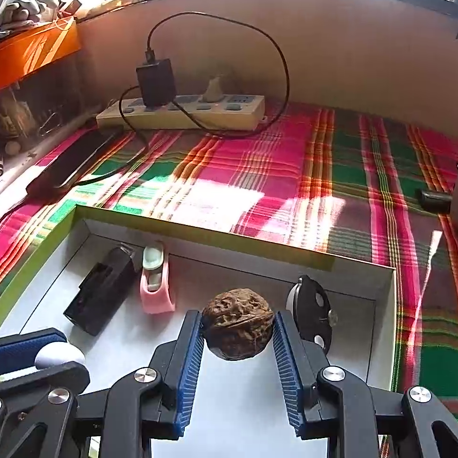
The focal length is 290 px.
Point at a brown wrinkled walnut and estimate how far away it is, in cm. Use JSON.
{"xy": [237, 324], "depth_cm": 10.7}
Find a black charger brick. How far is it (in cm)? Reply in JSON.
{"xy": [156, 80], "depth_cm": 35.3}
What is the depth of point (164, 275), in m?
0.177
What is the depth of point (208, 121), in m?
0.352
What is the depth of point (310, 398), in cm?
7.1
